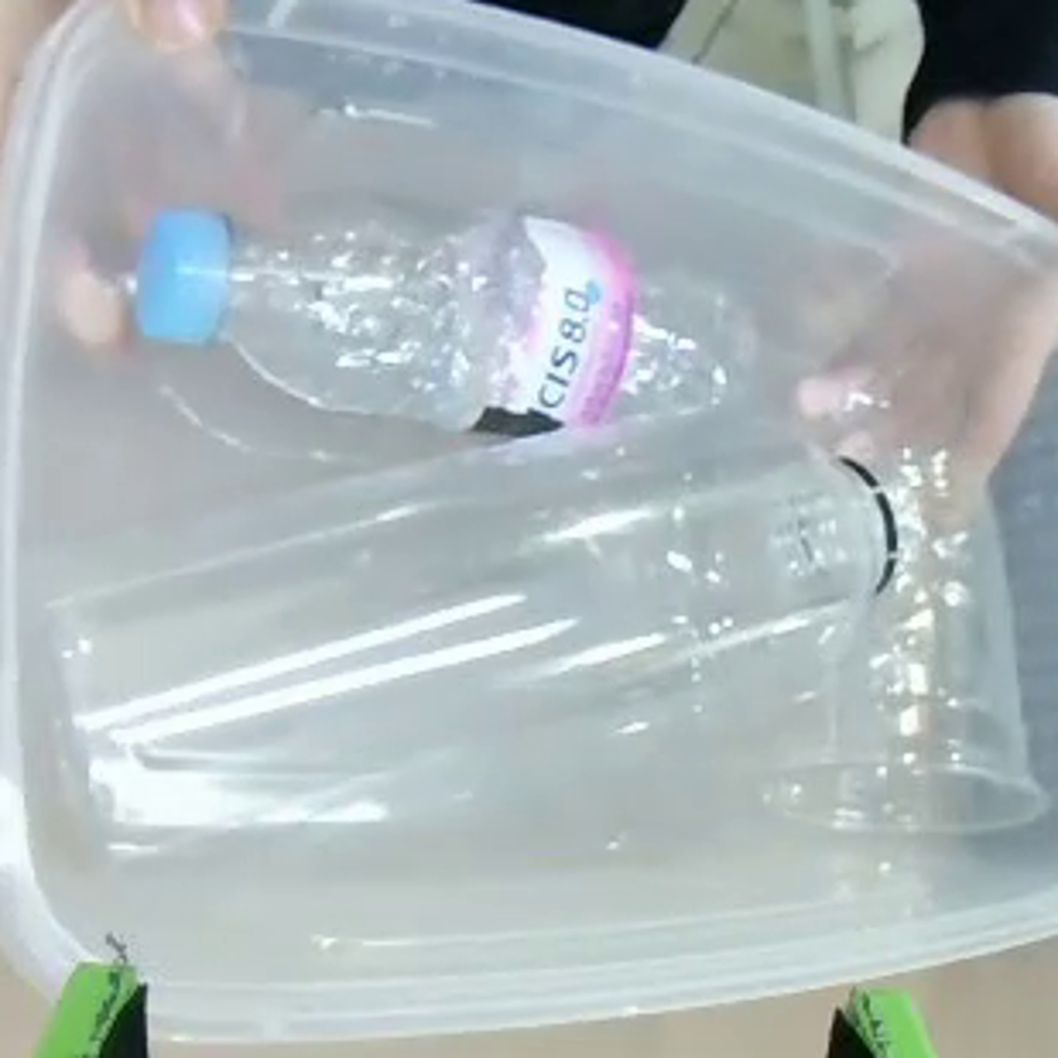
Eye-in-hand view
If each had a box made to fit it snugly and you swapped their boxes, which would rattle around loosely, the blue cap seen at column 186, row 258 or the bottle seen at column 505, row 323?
the blue cap
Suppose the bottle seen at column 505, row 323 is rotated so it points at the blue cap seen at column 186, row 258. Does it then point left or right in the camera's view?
left
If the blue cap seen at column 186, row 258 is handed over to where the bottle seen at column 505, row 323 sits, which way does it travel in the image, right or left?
right
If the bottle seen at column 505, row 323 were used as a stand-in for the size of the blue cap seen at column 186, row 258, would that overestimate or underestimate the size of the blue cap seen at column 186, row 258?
overestimate
